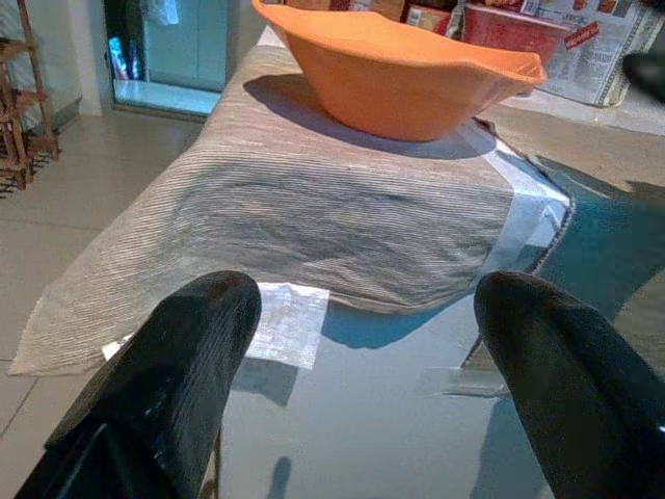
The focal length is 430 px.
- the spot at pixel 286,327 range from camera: 28.3 centimeters
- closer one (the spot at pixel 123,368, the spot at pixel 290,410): the spot at pixel 123,368
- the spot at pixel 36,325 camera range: 23.0 centimeters
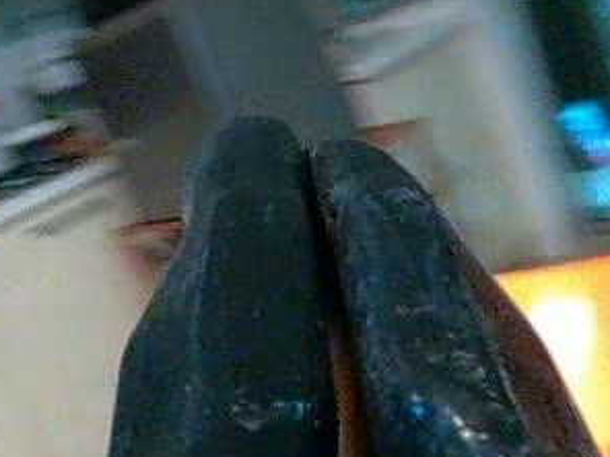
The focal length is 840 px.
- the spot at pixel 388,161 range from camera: 8.3 centimeters
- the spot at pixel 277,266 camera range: 6.8 centimeters
